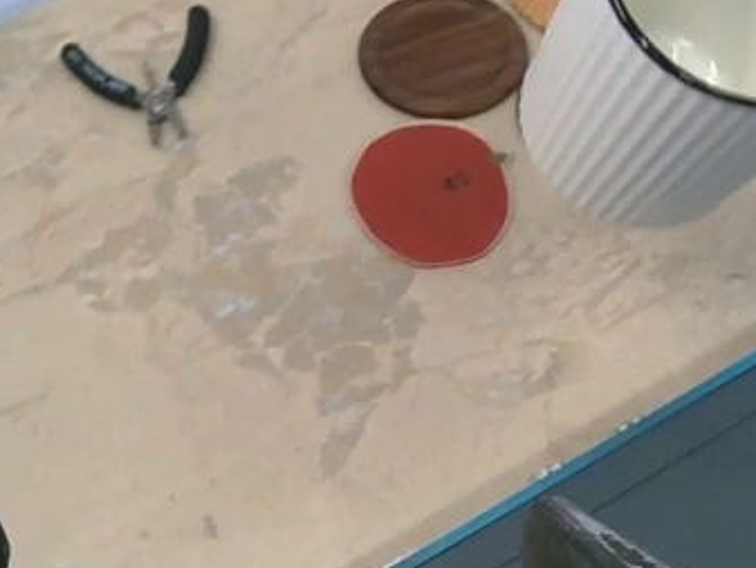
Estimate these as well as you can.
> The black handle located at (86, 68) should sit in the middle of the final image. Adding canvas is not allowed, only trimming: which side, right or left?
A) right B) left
A) right
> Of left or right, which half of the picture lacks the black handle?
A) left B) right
B) right
